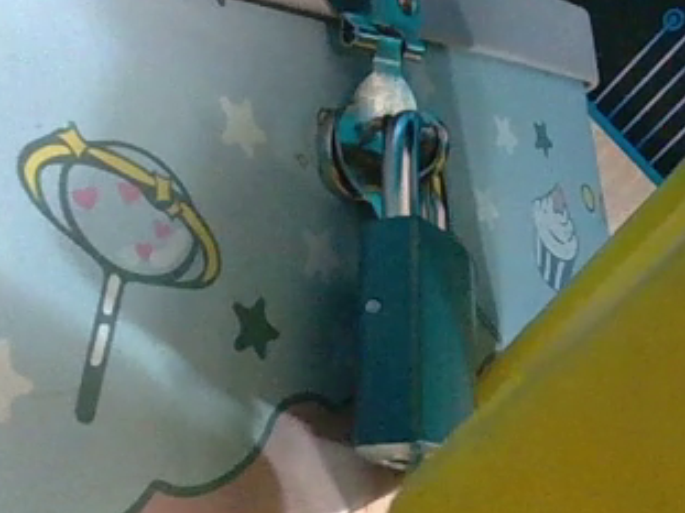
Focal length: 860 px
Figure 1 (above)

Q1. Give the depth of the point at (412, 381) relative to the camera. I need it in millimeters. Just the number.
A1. 85

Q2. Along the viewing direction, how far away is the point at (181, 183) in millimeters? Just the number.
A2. 96

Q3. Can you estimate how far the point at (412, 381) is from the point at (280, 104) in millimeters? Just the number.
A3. 42

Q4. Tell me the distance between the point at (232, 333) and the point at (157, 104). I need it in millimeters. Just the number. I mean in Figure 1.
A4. 26

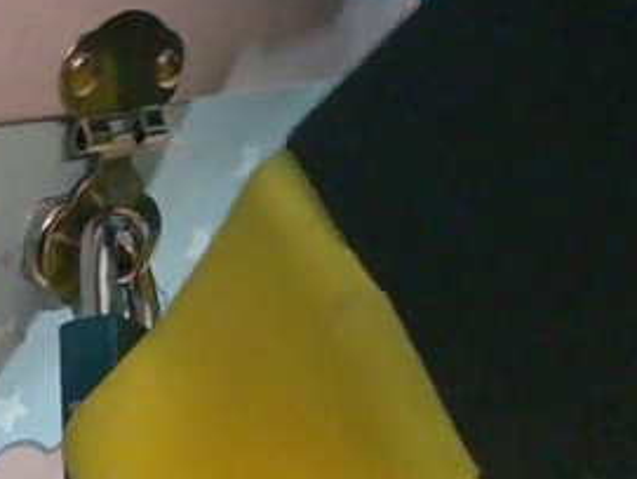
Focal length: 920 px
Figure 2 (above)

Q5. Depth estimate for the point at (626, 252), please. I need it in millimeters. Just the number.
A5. 67

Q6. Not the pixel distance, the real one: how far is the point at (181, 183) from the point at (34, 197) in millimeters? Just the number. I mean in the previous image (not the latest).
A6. 18

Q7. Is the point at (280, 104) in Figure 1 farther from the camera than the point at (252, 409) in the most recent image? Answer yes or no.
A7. yes

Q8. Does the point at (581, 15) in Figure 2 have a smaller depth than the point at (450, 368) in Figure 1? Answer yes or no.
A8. yes

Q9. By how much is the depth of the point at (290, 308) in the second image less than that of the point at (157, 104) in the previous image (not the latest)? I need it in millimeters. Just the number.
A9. 21

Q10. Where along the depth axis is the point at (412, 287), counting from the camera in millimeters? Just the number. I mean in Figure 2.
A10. 70

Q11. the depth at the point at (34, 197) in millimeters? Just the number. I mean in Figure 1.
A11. 82

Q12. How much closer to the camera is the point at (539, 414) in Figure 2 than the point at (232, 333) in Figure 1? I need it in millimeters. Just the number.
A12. 31

